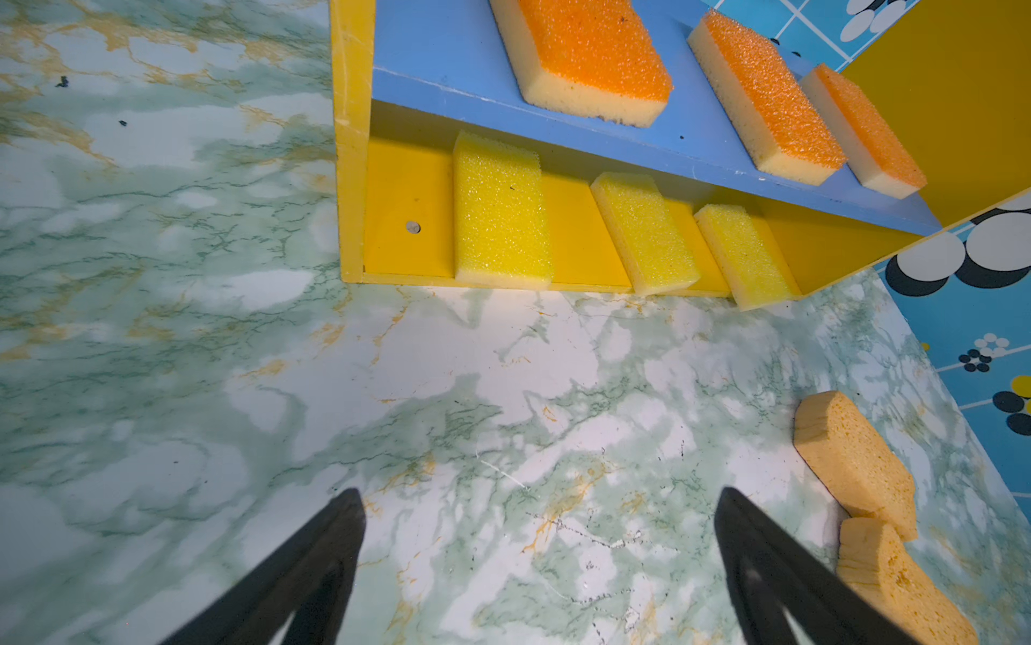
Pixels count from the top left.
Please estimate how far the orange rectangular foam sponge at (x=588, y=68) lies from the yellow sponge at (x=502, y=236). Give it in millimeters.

129 millimeters

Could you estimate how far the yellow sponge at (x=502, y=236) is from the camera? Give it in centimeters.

26.0 centimeters

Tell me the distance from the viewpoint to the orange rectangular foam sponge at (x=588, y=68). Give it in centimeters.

14.7 centimeters

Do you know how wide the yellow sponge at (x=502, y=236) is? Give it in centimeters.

7.1 centimeters

